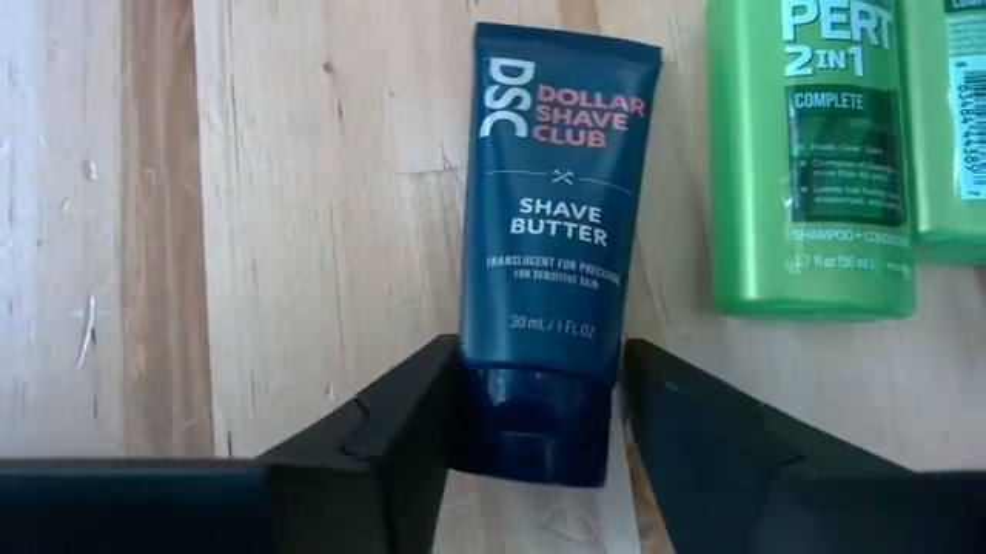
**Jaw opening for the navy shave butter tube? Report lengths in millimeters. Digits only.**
33

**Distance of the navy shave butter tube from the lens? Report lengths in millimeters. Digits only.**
94

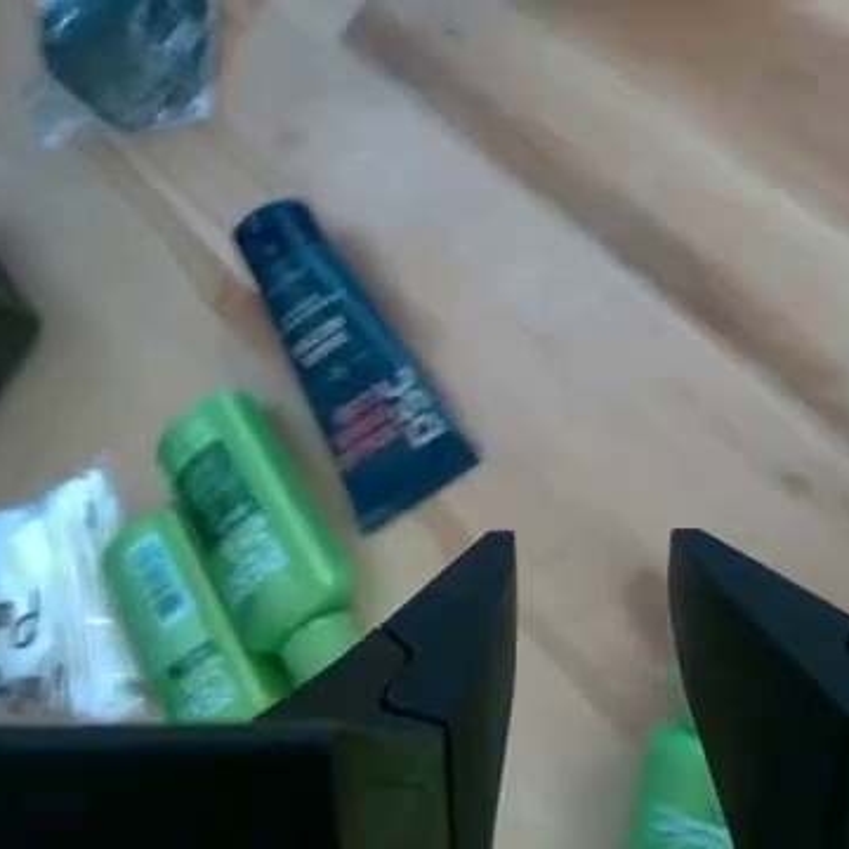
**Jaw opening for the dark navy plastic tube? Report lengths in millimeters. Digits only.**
33

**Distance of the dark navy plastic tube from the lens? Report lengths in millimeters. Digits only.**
231

